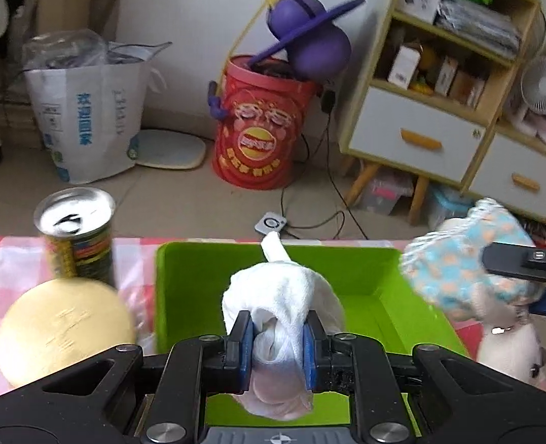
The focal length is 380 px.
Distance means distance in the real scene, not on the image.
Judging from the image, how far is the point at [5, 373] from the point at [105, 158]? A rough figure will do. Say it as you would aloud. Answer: Nine hundred thirty-four millimetres.
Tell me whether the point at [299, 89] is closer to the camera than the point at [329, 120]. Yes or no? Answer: Yes.
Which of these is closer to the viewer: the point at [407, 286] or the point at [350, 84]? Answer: The point at [407, 286].
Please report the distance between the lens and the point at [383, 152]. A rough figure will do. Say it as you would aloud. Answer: Nine hundred ninety-eight millimetres.
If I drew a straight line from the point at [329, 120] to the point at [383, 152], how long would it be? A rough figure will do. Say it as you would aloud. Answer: Two hundred fifty millimetres.
